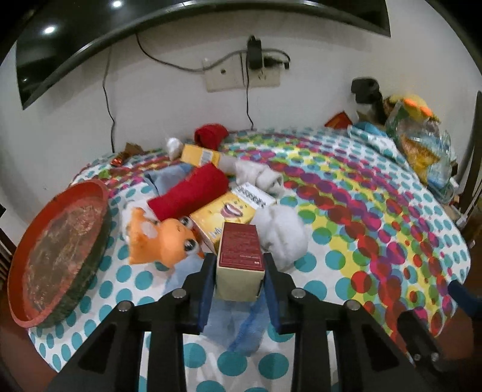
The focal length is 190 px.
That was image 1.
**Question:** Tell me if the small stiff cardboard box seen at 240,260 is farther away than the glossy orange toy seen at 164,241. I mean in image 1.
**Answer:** no

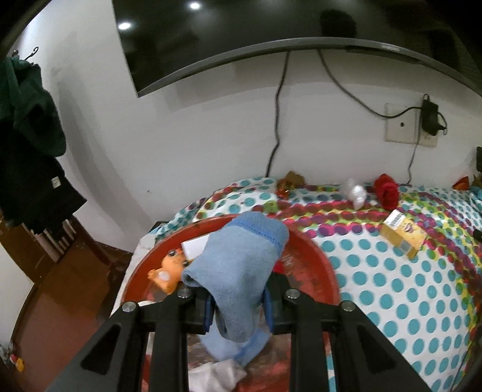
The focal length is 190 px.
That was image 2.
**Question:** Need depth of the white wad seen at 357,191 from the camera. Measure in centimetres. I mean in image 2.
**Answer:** 31.3

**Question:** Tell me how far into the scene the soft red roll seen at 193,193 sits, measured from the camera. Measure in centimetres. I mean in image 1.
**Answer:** 20.8

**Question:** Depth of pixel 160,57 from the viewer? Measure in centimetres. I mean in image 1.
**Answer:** 28.1

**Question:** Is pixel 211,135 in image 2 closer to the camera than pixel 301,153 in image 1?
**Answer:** no

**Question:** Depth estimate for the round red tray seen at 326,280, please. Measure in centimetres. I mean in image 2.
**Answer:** 20.8

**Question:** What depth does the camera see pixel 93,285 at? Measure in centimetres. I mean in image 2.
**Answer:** 109.1

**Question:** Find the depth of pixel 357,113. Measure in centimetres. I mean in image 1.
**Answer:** 40.4

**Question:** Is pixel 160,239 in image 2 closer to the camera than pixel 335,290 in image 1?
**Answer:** no

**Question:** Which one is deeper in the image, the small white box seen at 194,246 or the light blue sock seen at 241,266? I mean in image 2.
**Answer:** small white box

